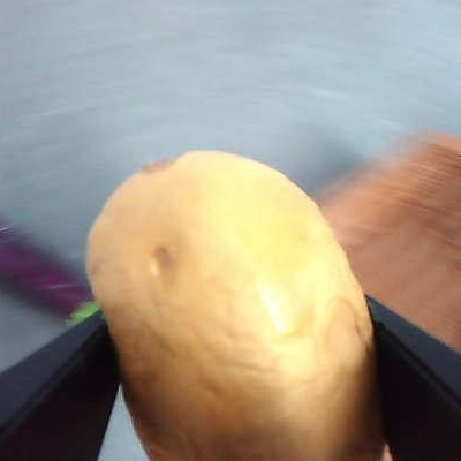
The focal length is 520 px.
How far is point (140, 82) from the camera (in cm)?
55.1
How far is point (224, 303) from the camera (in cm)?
8.7
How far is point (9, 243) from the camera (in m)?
0.395
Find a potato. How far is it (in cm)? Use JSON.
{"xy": [229, 296], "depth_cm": 8.6}
